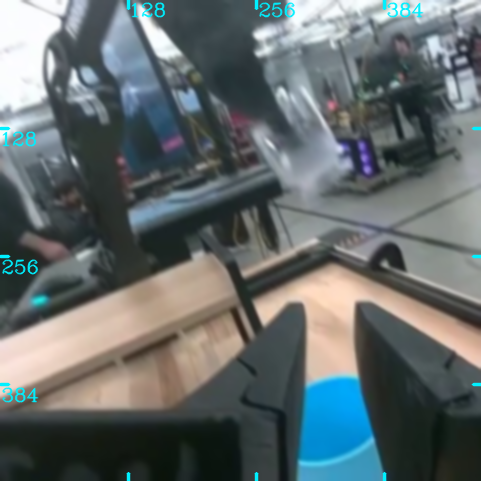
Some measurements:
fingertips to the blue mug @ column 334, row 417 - 25mm right; 187mm down; 168mm forward
